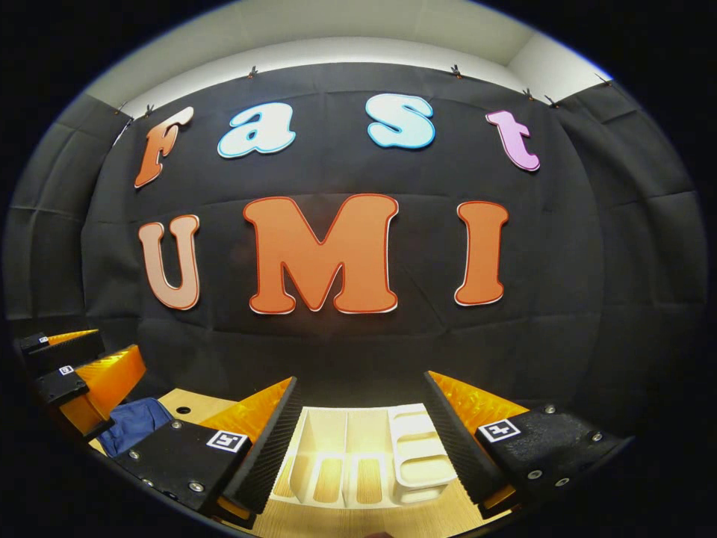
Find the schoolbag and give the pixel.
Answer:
(131, 422)

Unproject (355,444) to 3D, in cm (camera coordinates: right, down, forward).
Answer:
(-0.1, 39.6, 35.5)

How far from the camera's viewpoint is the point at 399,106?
450mm

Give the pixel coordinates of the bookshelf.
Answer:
(419, 456)

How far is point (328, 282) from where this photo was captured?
0.499 m

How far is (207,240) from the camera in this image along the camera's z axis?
1.607 ft

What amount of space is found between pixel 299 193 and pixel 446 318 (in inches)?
17.83

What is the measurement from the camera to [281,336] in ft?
1.764

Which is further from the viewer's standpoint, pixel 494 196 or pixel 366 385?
pixel 366 385

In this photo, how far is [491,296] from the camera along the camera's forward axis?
50.3 cm

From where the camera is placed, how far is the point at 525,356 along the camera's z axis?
535 millimetres

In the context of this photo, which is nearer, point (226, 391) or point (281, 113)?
point (281, 113)

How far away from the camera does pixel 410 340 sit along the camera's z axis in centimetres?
53.0

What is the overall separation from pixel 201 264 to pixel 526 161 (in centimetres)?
89.7

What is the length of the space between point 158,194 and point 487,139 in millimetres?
890

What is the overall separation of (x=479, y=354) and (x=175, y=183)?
95.6 cm

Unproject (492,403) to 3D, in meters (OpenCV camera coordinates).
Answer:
(0.067, 0.075, 0.086)

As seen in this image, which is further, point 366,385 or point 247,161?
point 366,385

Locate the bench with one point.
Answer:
(349, 519)

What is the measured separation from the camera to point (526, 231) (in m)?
0.481
